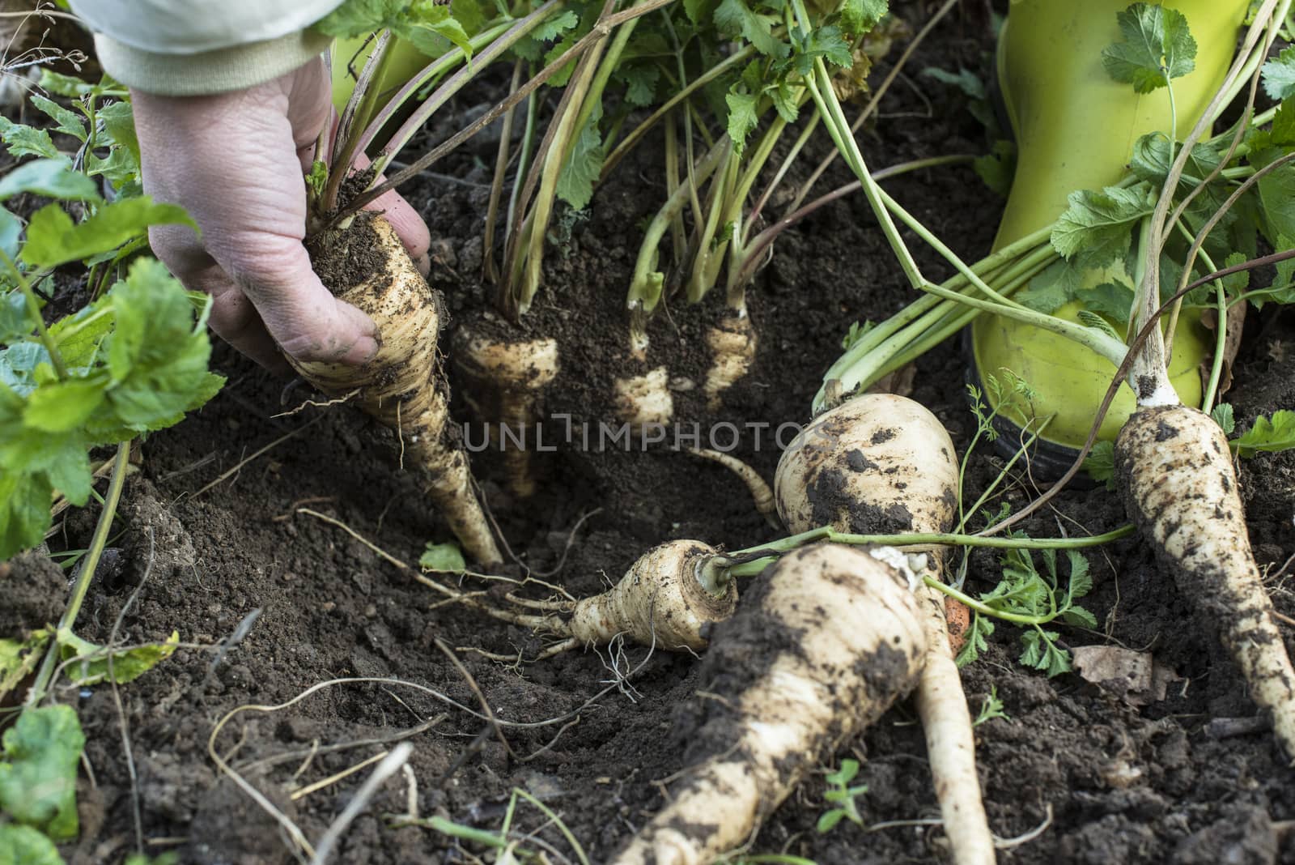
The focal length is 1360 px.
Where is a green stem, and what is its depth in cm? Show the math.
Location: (902, 540)
Endpoints: (723, 556), (1131, 532)
Size in the image = sqrt((1131 - 723)^2 + (556 - 532)^2) = 409 px
True size ≈ 16.0 cm
Depth = focal length * true size / size in the image = 1360 * 16.0 / 409 = 53.2 cm
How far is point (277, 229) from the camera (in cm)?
51.2
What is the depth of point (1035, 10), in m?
0.669
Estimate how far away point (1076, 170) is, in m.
0.645
